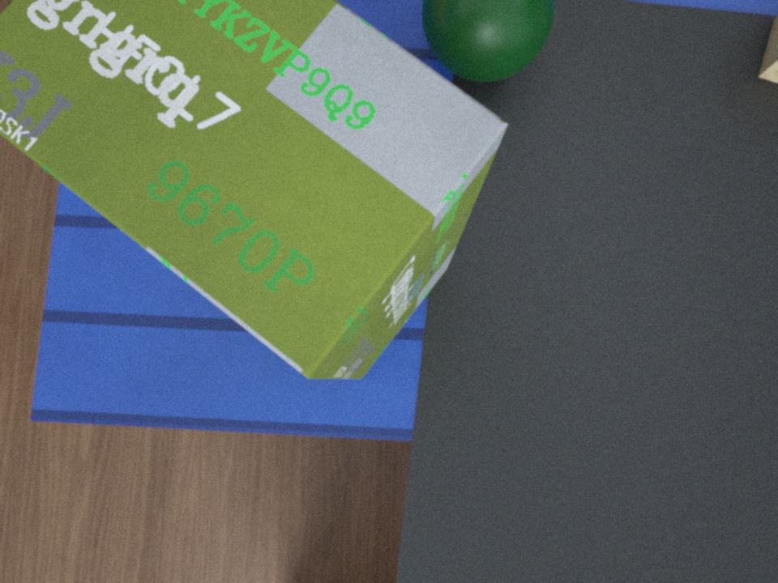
Of the surface at x=32, y=142 and the surface at x=758, y=282, which sits deeper in the scene?
=> My answer is the surface at x=758, y=282.
Looking at this photo, would you say the surface at x=57, y=78 is nearer to the camera than the surface at x=13, y=276? Write 1 for yes and 0 for no.
=> 1
Does the box at x=256, y=156 sit beyond the 0.092 meters mark from the camera? Write 1 for yes and 0 for no.
=> 1
How far into the scene is the surface at x=20, y=458, counting from the camera?
=> I'd estimate 1.130 meters.
Is the surface at x=8, y=36 nearer than 0.09 meters to the camera or not? Write 1 for yes and 0 for no.
=> 0
Let me check the distance from the box at x=256, y=156 to the surface at x=8, y=36.
=> I get 0.056 meters.
Can you tell how far the surface at x=347, y=326 is from the camera?
=> It's about 0.120 meters away.
